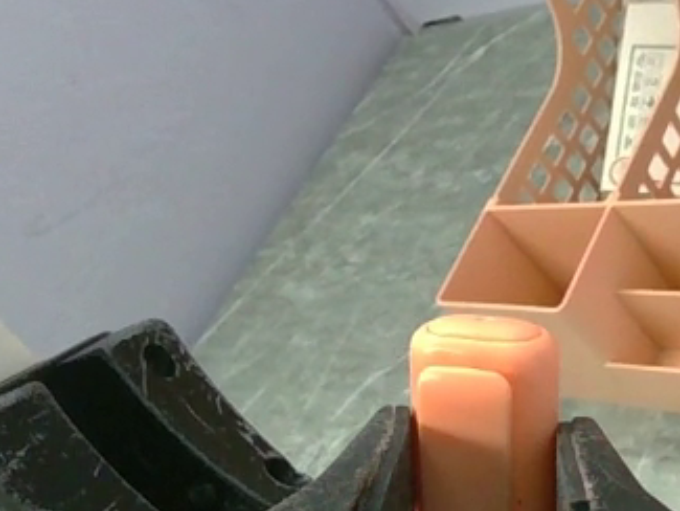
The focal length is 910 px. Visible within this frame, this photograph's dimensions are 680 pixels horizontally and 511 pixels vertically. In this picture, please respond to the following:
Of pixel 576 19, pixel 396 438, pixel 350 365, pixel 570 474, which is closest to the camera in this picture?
pixel 570 474

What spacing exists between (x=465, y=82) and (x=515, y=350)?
2.212 ft

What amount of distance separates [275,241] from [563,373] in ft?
1.36

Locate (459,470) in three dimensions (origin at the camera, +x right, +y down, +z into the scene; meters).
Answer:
(0.018, 0.033, 0.136)

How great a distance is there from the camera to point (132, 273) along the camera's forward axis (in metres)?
0.80

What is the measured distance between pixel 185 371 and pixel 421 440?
0.07m

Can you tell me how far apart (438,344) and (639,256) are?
32.0cm

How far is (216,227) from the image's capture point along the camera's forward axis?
33.06 inches

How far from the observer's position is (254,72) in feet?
2.82

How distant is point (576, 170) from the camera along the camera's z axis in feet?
1.69

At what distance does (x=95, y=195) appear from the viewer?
782mm

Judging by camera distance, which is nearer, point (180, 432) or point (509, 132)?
point (180, 432)

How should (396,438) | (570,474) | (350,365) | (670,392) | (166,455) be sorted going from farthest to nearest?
1. (350,365)
2. (670,392)
3. (166,455)
4. (396,438)
5. (570,474)

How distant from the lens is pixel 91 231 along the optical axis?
77.8cm

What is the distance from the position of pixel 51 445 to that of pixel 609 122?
0.43m

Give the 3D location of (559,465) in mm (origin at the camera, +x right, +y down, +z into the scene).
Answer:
(29, 28, 117)

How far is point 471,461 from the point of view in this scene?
0.13 m

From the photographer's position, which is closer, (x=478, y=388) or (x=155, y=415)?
(x=478, y=388)

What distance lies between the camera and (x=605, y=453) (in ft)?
0.38

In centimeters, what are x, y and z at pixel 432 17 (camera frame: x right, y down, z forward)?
(9.5, -23.6, 92.8)

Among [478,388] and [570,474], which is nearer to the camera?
[570,474]

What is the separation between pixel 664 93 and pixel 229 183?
476 mm

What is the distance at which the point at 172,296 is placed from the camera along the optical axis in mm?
822
